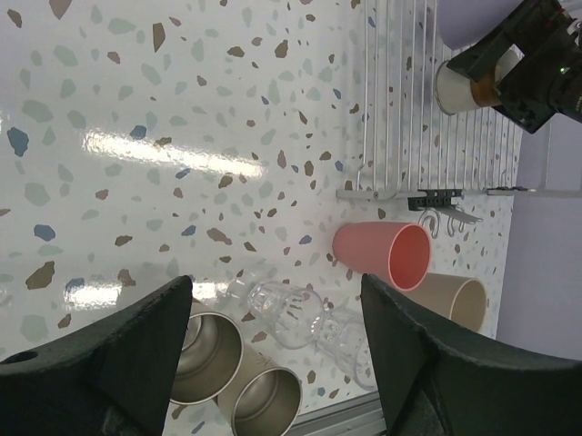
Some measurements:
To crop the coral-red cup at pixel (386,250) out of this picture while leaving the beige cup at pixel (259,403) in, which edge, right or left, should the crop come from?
right
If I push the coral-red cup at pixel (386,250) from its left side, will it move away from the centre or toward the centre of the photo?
away from the centre
